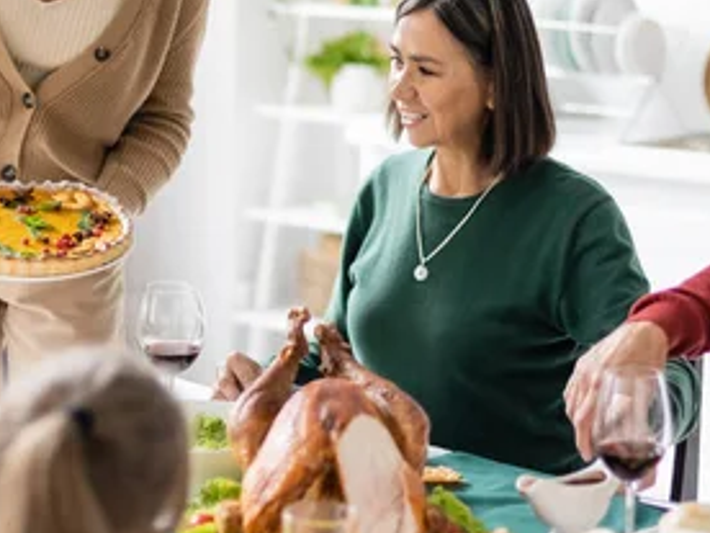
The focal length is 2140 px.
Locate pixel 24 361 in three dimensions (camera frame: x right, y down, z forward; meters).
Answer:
(-0.49, 0.14, 3.19)

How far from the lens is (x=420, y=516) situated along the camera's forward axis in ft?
6.81

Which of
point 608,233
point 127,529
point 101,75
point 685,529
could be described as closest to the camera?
point 127,529

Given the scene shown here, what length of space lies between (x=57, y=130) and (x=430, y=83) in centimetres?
70

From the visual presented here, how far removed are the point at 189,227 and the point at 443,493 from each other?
313cm

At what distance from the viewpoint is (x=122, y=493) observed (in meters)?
1.54

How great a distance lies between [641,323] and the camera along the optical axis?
7.94 ft

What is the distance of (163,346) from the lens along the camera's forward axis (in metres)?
2.52

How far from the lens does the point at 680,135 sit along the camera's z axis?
15.3ft

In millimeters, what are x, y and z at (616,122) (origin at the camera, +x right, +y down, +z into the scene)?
(601, -331, 4918)

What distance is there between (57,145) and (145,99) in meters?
0.17

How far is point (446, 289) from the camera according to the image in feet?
9.19

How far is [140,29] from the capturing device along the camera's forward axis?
3225mm

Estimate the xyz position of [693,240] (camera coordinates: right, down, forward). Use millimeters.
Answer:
(686, -52, 4340)

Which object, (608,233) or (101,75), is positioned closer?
(608,233)

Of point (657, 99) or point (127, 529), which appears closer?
point (127, 529)

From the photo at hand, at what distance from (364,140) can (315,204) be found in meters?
0.57

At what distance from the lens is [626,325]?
2.42 metres

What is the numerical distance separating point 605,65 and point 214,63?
3.41ft

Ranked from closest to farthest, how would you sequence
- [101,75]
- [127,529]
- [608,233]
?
[127,529], [608,233], [101,75]

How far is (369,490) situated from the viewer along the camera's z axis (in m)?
2.07

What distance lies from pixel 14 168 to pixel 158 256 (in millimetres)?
2274

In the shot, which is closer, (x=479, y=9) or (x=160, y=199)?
(x=479, y=9)
